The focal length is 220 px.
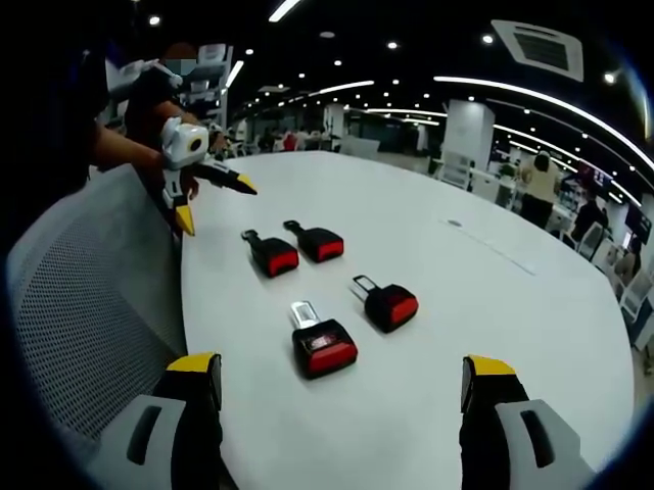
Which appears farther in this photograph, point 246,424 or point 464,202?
point 464,202

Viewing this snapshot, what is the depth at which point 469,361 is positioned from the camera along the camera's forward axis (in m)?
0.09

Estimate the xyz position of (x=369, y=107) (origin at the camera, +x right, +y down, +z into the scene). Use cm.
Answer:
(107.7, -433.3, 537.2)

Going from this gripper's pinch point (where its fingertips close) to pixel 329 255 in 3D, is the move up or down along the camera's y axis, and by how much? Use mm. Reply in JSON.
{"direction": "up", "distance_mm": 57}

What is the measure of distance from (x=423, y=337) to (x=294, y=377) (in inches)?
5.78

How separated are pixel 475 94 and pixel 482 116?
66.7 cm

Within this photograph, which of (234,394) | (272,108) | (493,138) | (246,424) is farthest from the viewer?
(272,108)

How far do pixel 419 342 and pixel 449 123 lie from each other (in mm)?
6173

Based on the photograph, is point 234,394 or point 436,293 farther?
point 436,293

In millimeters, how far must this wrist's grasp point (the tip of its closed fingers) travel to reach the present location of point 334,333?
65

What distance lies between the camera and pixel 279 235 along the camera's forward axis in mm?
400

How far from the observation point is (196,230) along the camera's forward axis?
398mm

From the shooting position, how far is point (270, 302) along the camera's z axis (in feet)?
0.82

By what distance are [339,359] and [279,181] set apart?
732 millimetres

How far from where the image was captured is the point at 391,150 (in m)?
5.50

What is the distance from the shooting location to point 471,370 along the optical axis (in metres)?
0.08

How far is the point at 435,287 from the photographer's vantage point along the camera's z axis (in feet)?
0.97

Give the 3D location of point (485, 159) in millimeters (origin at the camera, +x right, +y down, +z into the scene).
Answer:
(3903, -2379, 4163)

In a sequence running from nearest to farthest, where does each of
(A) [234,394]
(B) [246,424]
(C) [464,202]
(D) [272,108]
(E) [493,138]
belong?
(B) [246,424] → (A) [234,394] → (C) [464,202] → (E) [493,138] → (D) [272,108]

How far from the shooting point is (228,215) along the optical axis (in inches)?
18.35

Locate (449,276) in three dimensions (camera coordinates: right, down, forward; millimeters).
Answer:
(193, 39, 324)

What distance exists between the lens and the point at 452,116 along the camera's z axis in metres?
4.23

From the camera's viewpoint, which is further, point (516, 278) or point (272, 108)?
point (272, 108)

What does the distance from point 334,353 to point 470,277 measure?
0.938 ft

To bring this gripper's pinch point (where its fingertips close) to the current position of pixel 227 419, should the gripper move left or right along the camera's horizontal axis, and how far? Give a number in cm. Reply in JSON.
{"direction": "left", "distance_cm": 9.2}

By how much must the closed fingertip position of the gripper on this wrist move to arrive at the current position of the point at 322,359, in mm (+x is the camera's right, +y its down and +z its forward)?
(-13, 30, 43)

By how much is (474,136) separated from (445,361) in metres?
5.89
